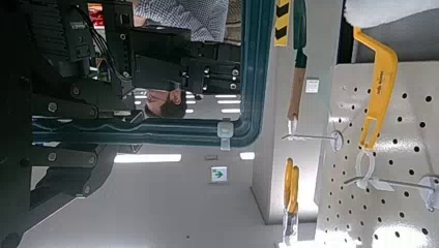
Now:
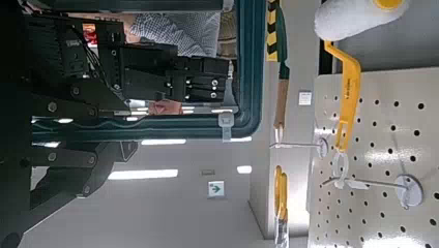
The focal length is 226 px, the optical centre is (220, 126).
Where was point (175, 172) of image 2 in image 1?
[178, 156]
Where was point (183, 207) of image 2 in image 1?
[186, 191]
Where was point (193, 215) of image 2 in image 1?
[195, 199]
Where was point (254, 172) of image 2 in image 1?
[257, 159]
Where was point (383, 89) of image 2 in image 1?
[413, 81]
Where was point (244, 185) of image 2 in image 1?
[247, 171]
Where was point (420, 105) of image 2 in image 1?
out of view
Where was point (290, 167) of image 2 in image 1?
[294, 155]
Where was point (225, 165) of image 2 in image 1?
[228, 151]
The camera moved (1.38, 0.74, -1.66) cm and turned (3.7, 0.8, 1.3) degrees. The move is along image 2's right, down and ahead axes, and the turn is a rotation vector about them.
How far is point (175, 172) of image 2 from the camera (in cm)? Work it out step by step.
In image 1: (178, 156)
Lens distortion: small
Corrected for the turn = (178, 156) rotated by (-3.7, -0.8, -1.3) degrees = (175, 172)
Disparity in x = 175 - 175 = 0 px, too small to triangulate
Depth ≈ 368.2 cm
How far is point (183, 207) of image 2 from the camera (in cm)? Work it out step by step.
In image 1: (186, 191)
Lens distortion: small
Corrected for the turn = (186, 191) rotated by (-3.7, -0.8, -1.3) degrees = (184, 208)
Disparity in x = 184 - 183 = 1 px, too small to triangulate
Depth ≈ 317.3 cm
